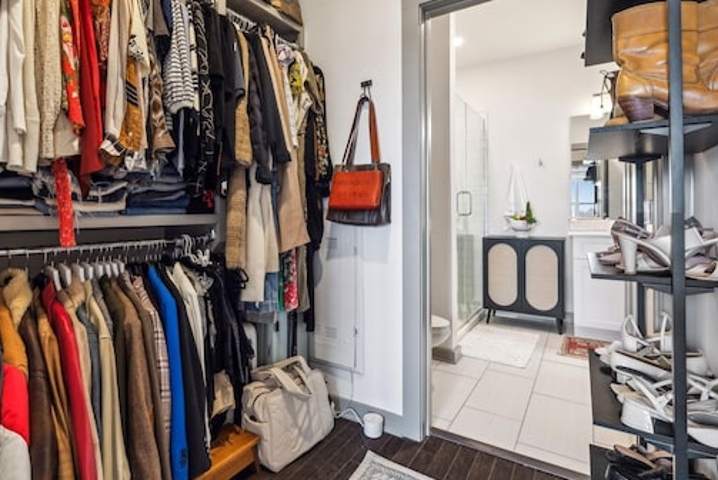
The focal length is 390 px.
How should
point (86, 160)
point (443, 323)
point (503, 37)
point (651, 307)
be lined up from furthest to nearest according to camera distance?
point (503, 37)
point (443, 323)
point (651, 307)
point (86, 160)

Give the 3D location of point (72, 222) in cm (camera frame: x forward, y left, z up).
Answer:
(112, 85, 5)

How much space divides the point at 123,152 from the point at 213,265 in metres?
0.62

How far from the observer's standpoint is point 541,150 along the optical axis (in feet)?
13.0

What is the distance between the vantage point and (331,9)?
207 cm

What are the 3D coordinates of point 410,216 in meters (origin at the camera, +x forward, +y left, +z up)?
(1.92, -0.24, 0.12)

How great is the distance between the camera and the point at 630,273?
0.97 m

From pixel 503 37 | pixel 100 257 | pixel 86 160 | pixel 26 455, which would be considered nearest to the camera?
pixel 26 455

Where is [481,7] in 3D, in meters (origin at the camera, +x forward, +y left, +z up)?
(2.98, -0.94, 1.79)

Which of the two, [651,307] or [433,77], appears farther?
[433,77]

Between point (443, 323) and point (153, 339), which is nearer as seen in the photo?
point (153, 339)

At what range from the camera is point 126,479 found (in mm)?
1160

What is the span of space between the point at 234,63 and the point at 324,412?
162 centimetres

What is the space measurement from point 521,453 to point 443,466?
1.26 ft

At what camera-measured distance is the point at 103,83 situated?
3.68ft

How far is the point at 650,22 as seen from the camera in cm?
88

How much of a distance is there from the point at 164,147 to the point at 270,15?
1131mm

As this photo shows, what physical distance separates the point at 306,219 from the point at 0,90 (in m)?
1.30

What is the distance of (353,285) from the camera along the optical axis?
2103 millimetres

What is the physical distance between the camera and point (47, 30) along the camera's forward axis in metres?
0.98

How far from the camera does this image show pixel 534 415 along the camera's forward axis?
225 cm

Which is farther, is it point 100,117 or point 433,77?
point 433,77

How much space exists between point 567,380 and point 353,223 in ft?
5.96
